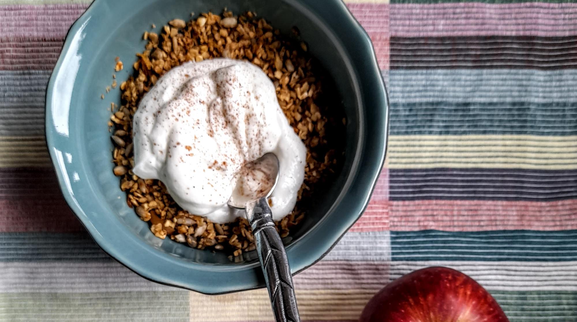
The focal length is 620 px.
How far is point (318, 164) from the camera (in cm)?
29.3
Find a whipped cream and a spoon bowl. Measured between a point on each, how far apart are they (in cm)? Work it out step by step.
Whipped cream: at (215, 136), depth ≈ 27.5 cm
Spoon bowl: at (255, 180), depth ≈ 28.3 cm
Offset across the image ≈ 2.6 cm
Depth offset = 28.3 − 27.5 = 0.8 cm
Distance = √(offset across the image² + depth offset²) = √(2.6² + 0.8²) = 2.7 cm
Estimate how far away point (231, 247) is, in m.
0.294
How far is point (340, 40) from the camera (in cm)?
27.1
